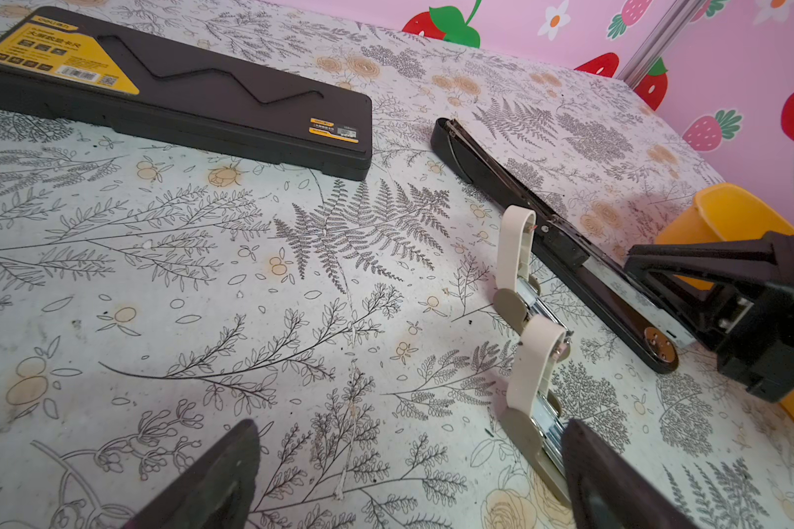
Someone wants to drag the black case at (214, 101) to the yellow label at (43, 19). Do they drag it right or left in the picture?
Left

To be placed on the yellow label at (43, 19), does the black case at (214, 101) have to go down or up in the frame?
Up

